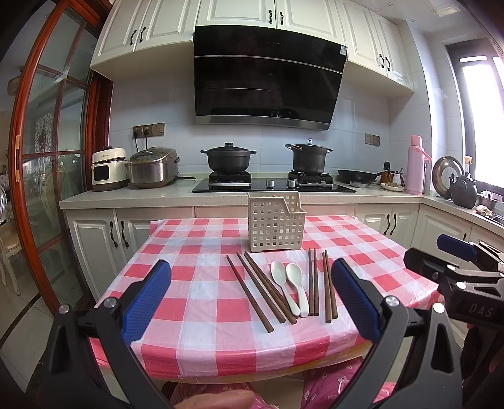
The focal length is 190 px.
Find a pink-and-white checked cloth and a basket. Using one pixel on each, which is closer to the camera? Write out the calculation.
Pink-and-white checked cloth: at (205, 328), depth ~ 25.1 cm
Basket: at (277, 216), depth ~ 48.1 cm
Depths: 25.1 < 48.1
Closer to the camera: pink-and-white checked cloth
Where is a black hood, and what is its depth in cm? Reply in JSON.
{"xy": [261, 75], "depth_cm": 94.6}
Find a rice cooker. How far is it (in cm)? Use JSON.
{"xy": [109, 172], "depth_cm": 86.0}
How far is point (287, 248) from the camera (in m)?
0.510
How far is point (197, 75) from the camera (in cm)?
89.7
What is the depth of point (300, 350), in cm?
21.9
